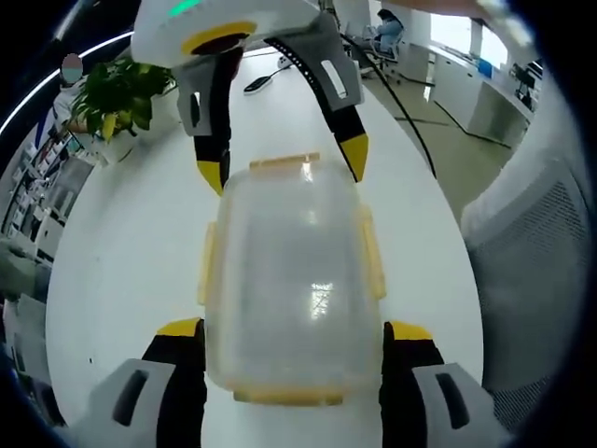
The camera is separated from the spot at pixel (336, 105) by 10.3 centimetres.
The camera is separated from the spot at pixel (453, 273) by 16.0 centimetres.
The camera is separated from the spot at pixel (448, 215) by 19.3 centimetres.
